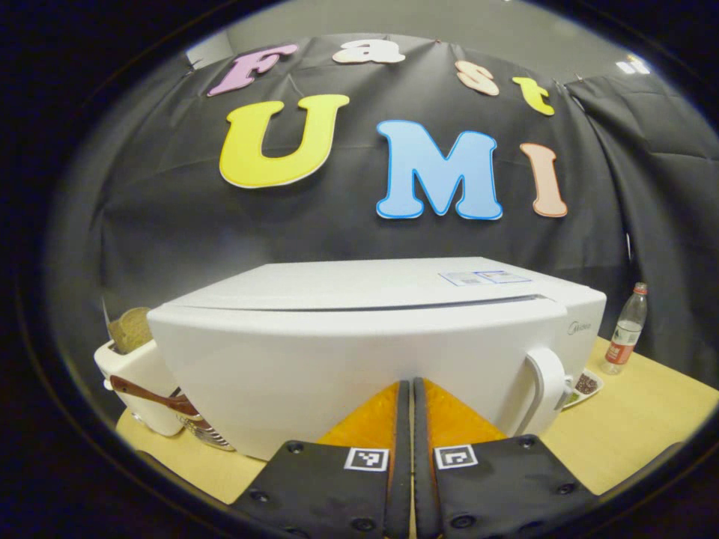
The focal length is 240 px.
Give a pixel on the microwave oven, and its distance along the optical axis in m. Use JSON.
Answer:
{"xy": [375, 352], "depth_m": 0.134}

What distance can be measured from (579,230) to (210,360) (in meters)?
1.027

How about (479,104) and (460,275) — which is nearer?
(460,275)

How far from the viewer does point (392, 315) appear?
0.473ft

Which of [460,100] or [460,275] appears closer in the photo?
[460,275]

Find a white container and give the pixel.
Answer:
(139, 382)

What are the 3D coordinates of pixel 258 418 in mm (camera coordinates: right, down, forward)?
(-96, 143, 156)

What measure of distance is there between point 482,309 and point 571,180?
37.00 inches

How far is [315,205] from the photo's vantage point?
54.3 centimetres

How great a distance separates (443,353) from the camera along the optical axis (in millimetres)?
132

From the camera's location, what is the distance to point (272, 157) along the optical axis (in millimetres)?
520

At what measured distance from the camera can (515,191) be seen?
22.85 inches

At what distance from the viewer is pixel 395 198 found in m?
0.559

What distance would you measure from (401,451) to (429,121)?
2.504 ft

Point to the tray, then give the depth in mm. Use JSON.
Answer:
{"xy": [584, 388], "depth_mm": 243}

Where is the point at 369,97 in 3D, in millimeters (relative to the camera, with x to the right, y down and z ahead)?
(-4, -568, 528)

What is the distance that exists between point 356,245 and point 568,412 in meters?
0.603

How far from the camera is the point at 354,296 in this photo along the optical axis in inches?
7.19

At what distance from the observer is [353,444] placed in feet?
0.240

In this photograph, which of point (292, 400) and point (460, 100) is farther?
point (460, 100)
